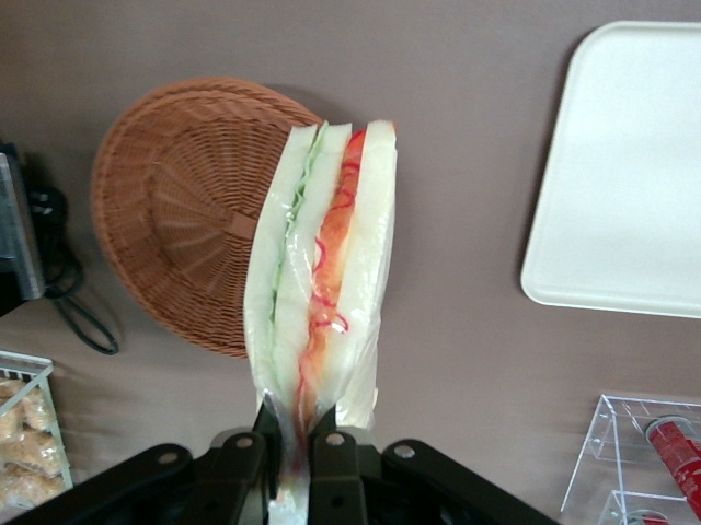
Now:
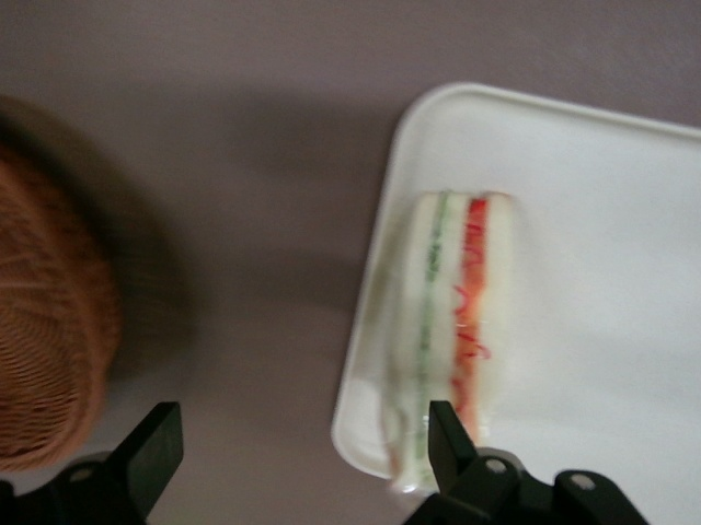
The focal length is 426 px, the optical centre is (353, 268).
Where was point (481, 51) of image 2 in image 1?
out of view
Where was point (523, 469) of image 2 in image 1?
on the gripper
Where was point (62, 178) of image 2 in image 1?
hidden
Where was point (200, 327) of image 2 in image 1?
[419, 225]
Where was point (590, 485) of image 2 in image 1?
on the gripper
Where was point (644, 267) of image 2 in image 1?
out of view
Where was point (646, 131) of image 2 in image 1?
out of view
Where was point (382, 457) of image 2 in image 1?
[553, 293]
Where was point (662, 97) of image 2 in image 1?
out of view
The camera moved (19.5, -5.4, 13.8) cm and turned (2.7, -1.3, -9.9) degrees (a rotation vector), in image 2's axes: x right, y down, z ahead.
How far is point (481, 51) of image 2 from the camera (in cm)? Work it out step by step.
In image 1: out of view, so can't triangulate
Estimated depth ≈ 20.8 cm
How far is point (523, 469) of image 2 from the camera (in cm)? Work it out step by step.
In image 1: it moves with the camera, so can't triangulate
Estimated depth ≈ 11.1 cm
